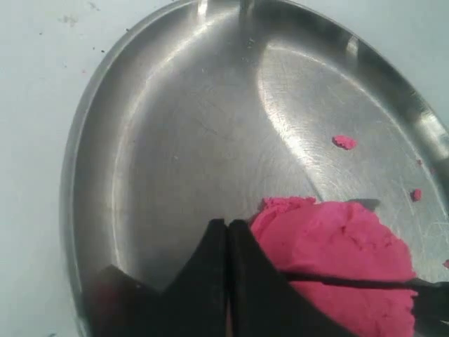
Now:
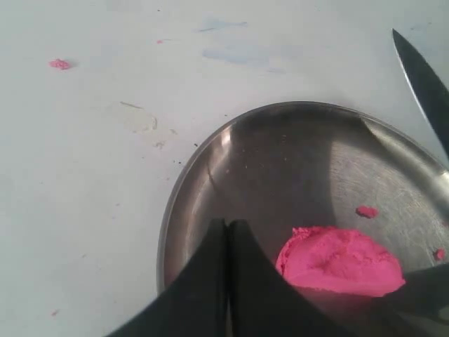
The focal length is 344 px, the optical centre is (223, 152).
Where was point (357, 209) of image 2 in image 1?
[334, 138]
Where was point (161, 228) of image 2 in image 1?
[70, 139]
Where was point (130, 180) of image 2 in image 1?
[16, 65]
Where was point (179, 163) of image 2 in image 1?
[102, 51]
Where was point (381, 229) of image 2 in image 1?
[359, 162]
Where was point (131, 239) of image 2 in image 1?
[15, 156]
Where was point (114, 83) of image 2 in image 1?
out of view
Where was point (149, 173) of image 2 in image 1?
[50, 59]
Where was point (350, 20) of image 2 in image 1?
out of view
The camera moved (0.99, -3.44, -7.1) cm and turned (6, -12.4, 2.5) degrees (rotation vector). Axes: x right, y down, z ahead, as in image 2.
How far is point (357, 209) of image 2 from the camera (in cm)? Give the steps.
Match in image 1: (334, 138)
Lens distortion: small
Corrected for the turn = (334, 138) rotated by (-6, 12.4, -2.5) degrees = (424, 168)
Disparity in x = 424 - 357 = 67 px
Pixels from centre = 424 - 223 = 201 px
Depth = (focal length * move right - pixels from centre * move ahead) / disparity = (344 * 0.99 - 201 * (-7.1)) / 67 = (340.56 - (-1427.1)) / 67 = 1767.66 / 67 = 26.4 cm
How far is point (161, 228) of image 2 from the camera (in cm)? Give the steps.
Match in image 1: (70, 139)
Lens distortion: small
Corrected for the turn = (70, 139) rotated by (-6, 12.4, -2.5) degrees = (153, 180)
Disparity in y = 180 - 228 = -48 px
Pixels from centre = 180 - 152 = 28 px
Depth = (focal length * move down - pixels from centre * move ahead) / disparity = (344 * (-3.44) - 28 * (-7.1)) / (-48) = (-1183.36 - (-198.8)) / (-48) = -984.56 / (-48) = 20.5 cm
